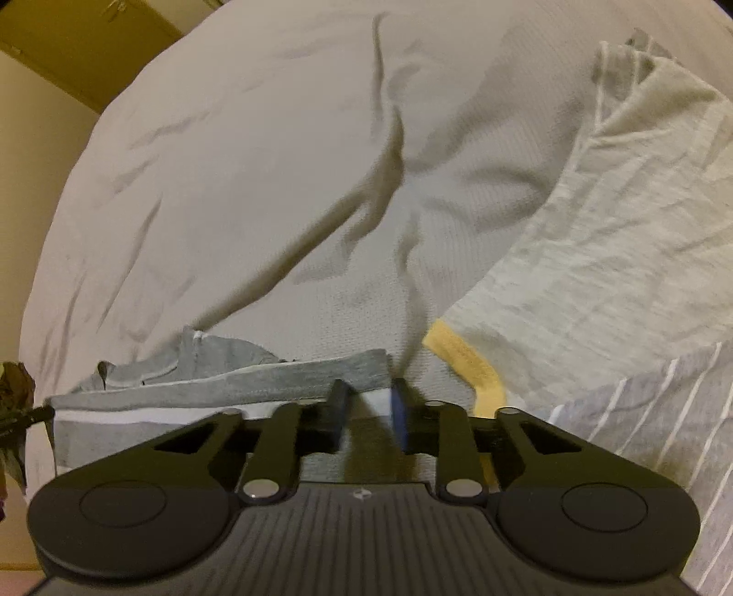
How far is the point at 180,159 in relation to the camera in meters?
0.342

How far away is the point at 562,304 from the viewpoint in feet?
0.340

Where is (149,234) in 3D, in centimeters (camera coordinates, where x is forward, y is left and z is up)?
(33.0, 24.6, 8.6)

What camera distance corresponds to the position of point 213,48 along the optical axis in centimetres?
44.5

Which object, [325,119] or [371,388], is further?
[325,119]

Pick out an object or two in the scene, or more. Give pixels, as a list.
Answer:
- cream wall [32, 183]
- dark yellowish panel [92, 36]

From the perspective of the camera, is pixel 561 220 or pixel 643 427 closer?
pixel 643 427

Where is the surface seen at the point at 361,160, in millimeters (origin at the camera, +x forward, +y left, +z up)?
(212, 1, 99)

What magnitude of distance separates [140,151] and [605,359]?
24.84 inches

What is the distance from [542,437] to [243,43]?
0.588m

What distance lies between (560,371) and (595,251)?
0.145 feet

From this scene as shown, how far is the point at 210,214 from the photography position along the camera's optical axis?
274mm

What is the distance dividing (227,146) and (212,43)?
0.433 m

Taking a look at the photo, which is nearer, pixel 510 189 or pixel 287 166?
pixel 510 189

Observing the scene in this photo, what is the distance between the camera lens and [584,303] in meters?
0.099

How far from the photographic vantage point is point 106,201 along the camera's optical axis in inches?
18.00

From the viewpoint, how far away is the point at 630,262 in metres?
0.093

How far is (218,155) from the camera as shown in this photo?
297mm
